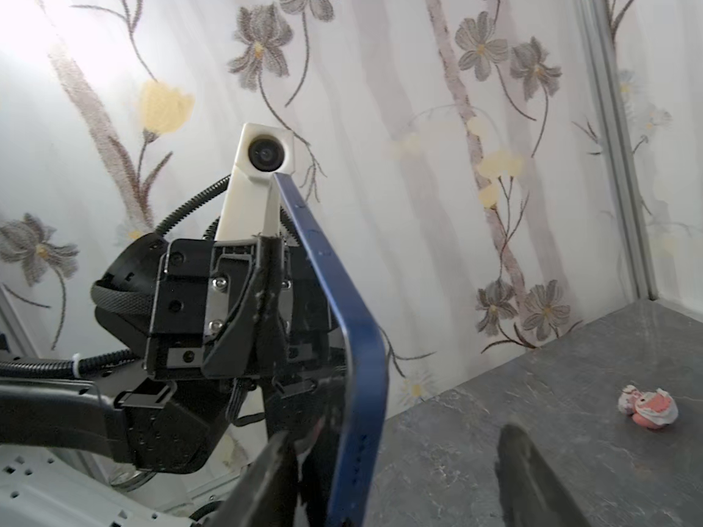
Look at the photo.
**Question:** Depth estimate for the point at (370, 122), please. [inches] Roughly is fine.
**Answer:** 26

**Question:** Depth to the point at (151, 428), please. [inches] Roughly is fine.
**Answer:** 13

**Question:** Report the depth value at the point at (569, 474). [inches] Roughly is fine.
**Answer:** 20

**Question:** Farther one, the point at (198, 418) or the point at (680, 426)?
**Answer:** point at (680, 426)

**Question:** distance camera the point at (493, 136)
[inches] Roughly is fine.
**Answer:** 27

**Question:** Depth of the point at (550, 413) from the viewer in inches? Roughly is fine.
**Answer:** 24

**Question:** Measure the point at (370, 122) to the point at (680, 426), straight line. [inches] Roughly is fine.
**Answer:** 23

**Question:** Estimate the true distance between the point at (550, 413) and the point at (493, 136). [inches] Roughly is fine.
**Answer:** 17

